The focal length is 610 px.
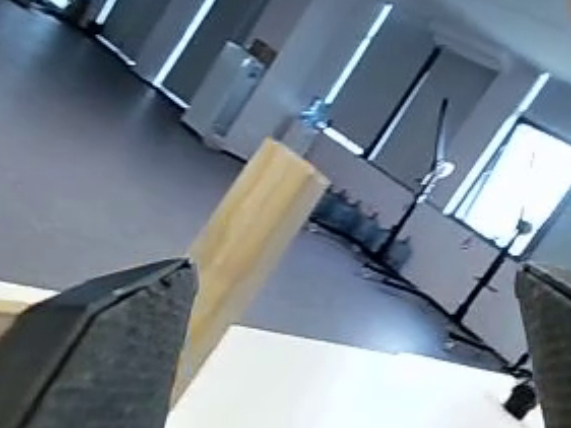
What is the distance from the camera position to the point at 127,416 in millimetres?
78

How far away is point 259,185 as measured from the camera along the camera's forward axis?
26.0 cm

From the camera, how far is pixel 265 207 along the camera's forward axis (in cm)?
25.3

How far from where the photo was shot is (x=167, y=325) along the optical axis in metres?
0.093

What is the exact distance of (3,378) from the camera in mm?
64
